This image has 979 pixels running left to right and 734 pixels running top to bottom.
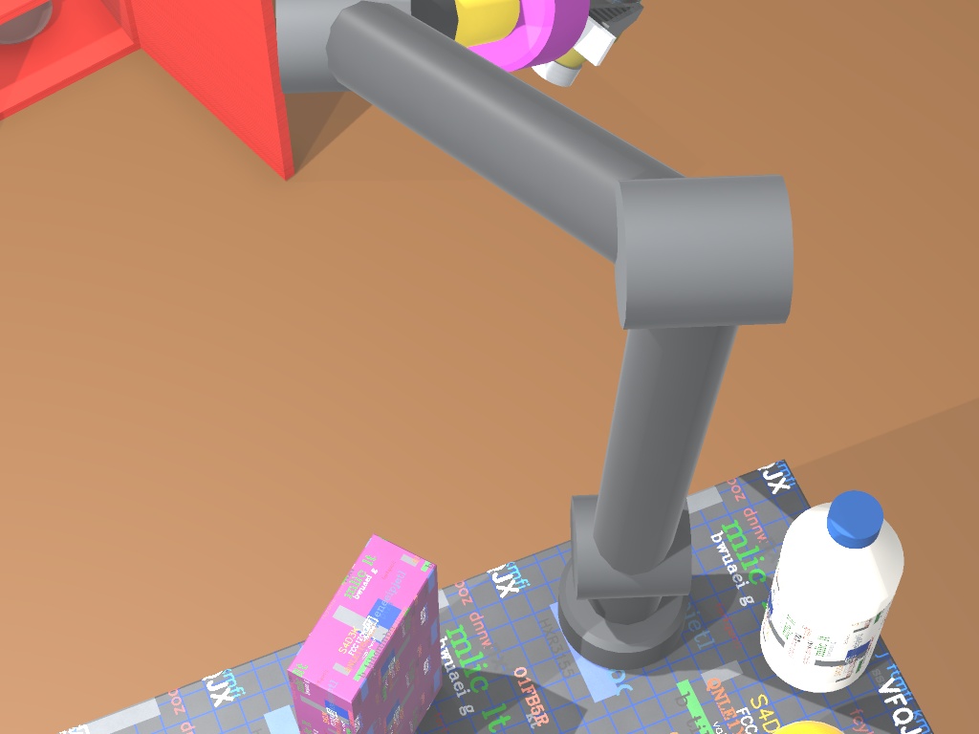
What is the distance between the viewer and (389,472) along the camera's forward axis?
2.380m

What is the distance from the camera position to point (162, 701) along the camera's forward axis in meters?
1.363

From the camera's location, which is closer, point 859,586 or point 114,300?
point 859,586

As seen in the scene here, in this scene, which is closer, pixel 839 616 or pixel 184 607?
pixel 839 616

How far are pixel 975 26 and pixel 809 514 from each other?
154.3 centimetres

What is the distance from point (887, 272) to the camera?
250.8 centimetres

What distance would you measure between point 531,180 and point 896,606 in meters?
1.442

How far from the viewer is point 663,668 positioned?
1374mm

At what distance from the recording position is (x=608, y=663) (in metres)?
1.364

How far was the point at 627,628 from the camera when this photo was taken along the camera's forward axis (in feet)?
4.428

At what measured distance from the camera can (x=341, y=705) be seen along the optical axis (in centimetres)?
118.9

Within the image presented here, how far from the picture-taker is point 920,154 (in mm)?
2591

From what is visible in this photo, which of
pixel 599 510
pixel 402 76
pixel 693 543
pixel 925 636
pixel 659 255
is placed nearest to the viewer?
pixel 659 255

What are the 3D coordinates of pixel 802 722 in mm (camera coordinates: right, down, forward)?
(184, 209, 1308)

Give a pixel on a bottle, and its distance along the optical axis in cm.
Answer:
[831, 593], 125.7 cm

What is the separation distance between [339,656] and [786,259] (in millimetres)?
420

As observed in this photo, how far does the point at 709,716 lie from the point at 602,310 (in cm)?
115.9

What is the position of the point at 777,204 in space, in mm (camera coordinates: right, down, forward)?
(114, -65, 881)
